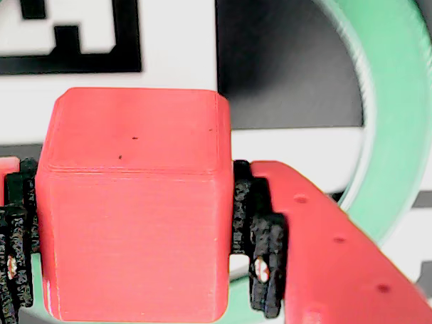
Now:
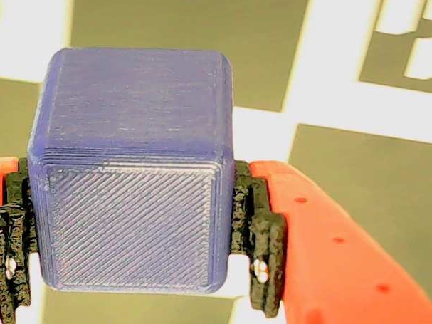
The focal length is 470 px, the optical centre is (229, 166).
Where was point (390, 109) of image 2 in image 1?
out of view
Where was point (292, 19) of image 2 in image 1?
out of view
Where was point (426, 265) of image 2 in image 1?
out of view
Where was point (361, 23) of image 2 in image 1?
out of view
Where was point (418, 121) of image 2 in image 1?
out of view
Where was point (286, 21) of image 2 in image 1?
out of view
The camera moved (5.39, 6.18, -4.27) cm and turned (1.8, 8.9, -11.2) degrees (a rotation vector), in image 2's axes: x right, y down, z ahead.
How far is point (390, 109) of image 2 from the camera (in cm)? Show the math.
In image 1: out of view, so can't triangulate
Depth by eye ≈ 29.1 cm
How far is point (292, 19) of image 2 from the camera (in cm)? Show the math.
In image 1: out of view, so can't triangulate
Depth by eye ≈ 27.1 cm
